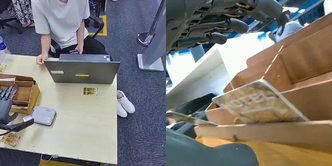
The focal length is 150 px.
Question: Estimate the camera's range to pixel x=309, y=75. Roughly is fine.
Answer: 20cm

Question: What's the distance to pixel x=250, y=38 from the camera position? Roughly is fine.
Answer: 57cm

Question: Given 10cm, is pixel x=234, y=83 nearer the camera than that?
Answer: no

Question: Using depth, how far is pixel x=234, y=83 from pixel x=298, y=84? Roughly is fine.
Answer: 11cm

